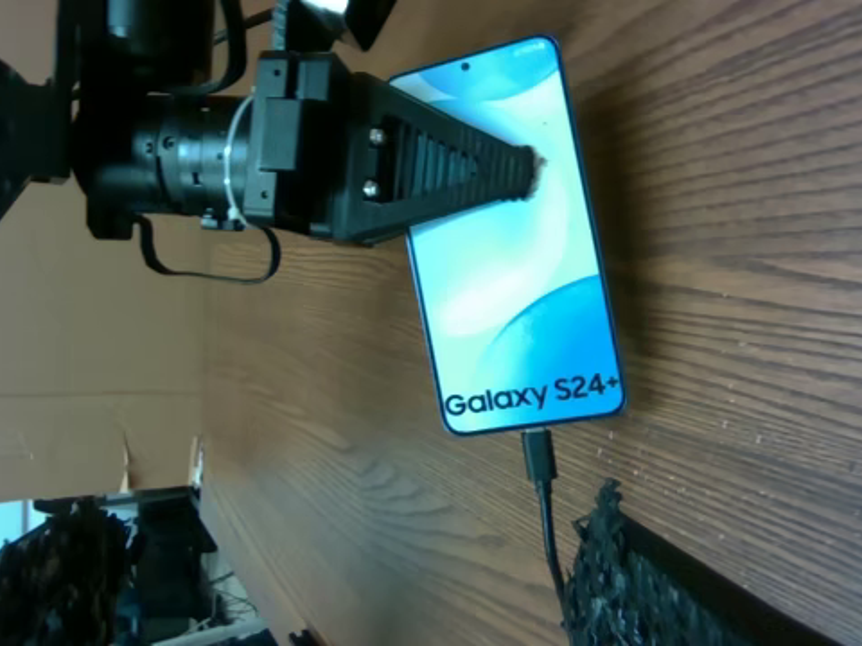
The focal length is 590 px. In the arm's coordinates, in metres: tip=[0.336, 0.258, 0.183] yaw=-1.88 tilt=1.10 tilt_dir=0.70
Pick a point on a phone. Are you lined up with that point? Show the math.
Phone: at (507, 259)
Spot straight below the gripper: (852, 448)
Gap right in the image: about -0.087 m
Gap up in the image: about 0.070 m
Image right, in the arm's axes = (cos(yaw), sin(yaw)) = (cos(-1.88), sin(-1.88)) = (-0.304, -0.953)
Image up, in the arm's axes = (-sin(yaw), cos(yaw)) = (0.953, -0.304)
Move = gap right * image right + gap up * image up = -0.087 * (-0.304, -0.953) + 0.070 * (0.953, -0.304) = (0.093, 0.062) m
Goal = tip + move = (0.336, 0.258) + (0.093, 0.062) = (0.429, 0.320) m
Distance to move = sqrt(0.093^2 + 0.062^2) = 0.112 m
Lined up (within 0.02 m)? 0.112 >= 0.02, so no
